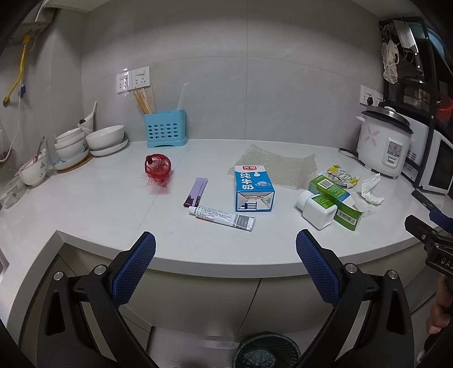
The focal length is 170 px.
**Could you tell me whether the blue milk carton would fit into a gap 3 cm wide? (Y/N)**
N

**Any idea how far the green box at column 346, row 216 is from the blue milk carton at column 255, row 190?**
17.4 cm

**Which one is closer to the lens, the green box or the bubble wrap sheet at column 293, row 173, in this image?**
the green box

